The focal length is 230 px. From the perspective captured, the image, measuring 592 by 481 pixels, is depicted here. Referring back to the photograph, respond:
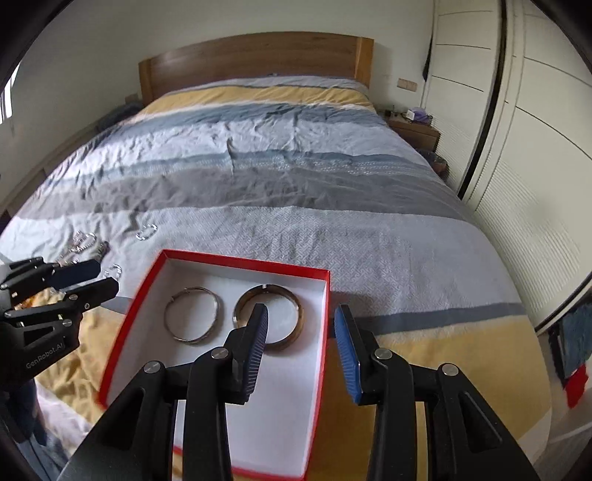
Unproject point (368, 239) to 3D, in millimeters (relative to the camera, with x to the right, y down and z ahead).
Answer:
(94, -18, 310)

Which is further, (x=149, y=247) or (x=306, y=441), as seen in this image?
(x=149, y=247)

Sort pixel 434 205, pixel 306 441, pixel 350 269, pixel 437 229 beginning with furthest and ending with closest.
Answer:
1. pixel 434 205
2. pixel 437 229
3. pixel 350 269
4. pixel 306 441

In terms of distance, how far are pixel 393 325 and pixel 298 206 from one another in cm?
22.6

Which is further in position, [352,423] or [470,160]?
[470,160]

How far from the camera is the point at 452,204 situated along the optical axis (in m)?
0.400

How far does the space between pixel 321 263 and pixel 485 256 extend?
298mm

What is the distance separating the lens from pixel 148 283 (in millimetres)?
222

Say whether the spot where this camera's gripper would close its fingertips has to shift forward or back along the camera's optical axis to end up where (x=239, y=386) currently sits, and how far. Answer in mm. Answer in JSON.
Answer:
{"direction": "back", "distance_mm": 65}

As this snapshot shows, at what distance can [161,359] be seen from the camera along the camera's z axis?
191 millimetres

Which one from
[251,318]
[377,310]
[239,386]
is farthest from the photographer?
[377,310]

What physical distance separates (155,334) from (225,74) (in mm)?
1792

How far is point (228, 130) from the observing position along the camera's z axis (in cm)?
66.5

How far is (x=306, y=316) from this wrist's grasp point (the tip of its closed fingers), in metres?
0.111

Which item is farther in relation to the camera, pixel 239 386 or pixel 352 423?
pixel 352 423

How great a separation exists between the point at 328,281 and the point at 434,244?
7.94 inches

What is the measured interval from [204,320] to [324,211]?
0.233 m

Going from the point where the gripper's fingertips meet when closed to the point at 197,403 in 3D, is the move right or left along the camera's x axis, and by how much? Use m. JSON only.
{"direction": "left", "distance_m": 0.032}

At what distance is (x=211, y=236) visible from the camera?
12.14 inches

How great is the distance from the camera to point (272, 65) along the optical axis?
3.990 ft

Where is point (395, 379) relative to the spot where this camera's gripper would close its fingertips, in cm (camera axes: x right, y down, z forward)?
(3.0, 0.6, -6.7)

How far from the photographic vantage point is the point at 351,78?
3.971 ft

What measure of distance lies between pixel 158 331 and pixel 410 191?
1.593 ft

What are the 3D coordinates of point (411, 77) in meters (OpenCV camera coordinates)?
(0.880, -1.390, 1.260)

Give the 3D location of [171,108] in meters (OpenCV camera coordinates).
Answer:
(-0.799, -0.879, 1.021)

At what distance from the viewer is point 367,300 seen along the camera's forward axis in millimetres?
246

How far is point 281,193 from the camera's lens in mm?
381
